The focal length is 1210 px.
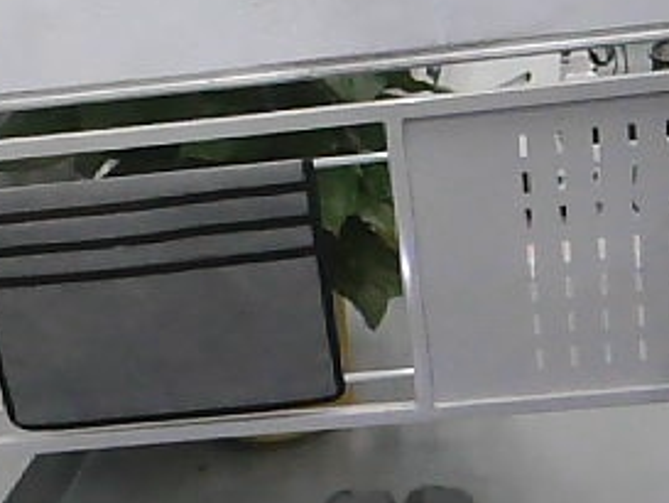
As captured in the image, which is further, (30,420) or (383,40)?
(30,420)

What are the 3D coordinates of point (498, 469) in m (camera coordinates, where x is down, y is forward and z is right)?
(0.378, 2.072, 0.282)

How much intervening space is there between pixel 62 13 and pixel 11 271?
29.5cm

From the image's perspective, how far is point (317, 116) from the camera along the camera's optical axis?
50.80 inches

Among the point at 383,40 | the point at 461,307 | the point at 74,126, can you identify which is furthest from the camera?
the point at 74,126

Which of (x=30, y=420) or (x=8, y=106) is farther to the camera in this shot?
(x=30, y=420)

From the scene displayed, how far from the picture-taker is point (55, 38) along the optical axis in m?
1.308

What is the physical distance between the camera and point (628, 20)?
124.9 cm

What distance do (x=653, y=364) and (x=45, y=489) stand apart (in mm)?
1181

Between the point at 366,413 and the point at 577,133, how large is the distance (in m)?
0.402

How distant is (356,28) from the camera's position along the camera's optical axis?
1277 millimetres

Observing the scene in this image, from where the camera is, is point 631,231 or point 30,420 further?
point 30,420

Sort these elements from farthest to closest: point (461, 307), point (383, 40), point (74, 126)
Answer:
point (74, 126) > point (461, 307) > point (383, 40)

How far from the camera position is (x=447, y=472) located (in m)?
2.089

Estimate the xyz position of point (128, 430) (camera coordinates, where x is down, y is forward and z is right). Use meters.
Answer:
(0.213, 1.440, -0.244)

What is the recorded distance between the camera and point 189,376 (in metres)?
1.406

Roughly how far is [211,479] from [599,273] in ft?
3.507

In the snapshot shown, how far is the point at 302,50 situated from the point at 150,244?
0.274m

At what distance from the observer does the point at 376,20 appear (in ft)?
4.174

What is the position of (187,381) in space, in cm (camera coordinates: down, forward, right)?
(15.2, 140.8, -17.1)

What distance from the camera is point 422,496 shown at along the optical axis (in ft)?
0.366

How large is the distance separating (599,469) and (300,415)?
80.1 centimetres

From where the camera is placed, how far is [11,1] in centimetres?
129.9
